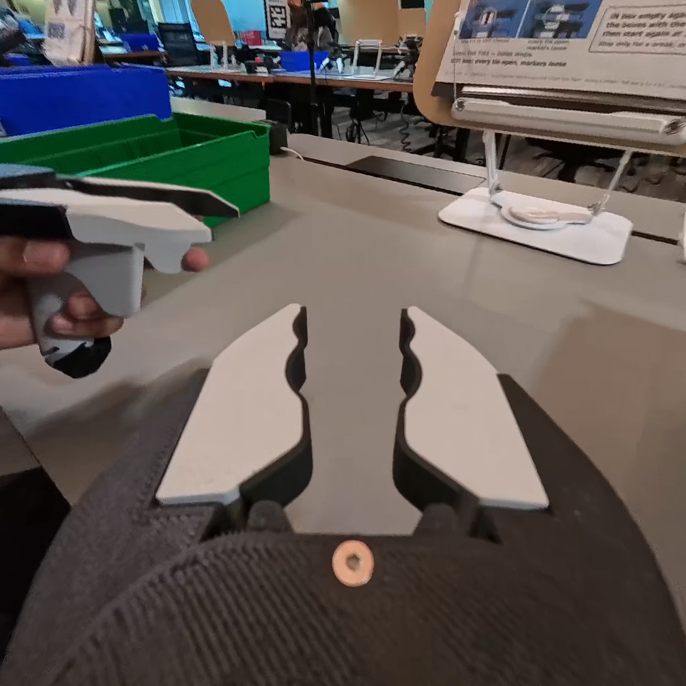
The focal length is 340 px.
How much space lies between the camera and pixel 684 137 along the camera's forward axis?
0.871 feet

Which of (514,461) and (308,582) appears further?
(514,461)

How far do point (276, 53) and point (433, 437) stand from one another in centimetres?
362.9

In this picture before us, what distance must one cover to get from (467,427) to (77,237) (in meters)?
0.18

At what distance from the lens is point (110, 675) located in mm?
43

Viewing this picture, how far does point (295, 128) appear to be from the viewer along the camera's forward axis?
2.63m

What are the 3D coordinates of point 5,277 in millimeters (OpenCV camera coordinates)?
(-185, -37, 193)

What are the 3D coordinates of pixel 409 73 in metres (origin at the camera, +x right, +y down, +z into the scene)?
(0.375, -1.507, 1.811)

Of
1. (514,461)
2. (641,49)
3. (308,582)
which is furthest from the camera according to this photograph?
(641,49)

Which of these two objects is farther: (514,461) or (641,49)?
(641,49)

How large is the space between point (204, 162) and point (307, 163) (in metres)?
0.32

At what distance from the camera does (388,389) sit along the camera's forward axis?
25.3cm

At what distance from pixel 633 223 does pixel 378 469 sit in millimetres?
515

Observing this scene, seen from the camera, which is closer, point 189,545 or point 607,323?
point 189,545

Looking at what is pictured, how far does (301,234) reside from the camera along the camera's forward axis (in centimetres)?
44.2

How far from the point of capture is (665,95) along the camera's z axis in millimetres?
266

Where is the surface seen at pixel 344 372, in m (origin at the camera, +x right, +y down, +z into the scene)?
(0.002, 0.022, 0.267)

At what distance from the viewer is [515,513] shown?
2.45 inches

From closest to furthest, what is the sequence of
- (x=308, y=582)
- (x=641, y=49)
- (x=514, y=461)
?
(x=308, y=582) < (x=514, y=461) < (x=641, y=49)

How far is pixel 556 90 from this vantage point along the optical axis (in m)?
0.31

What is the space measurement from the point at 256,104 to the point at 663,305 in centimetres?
273.6

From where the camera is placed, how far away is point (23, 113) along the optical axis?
56.5cm

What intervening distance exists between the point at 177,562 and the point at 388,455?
176mm
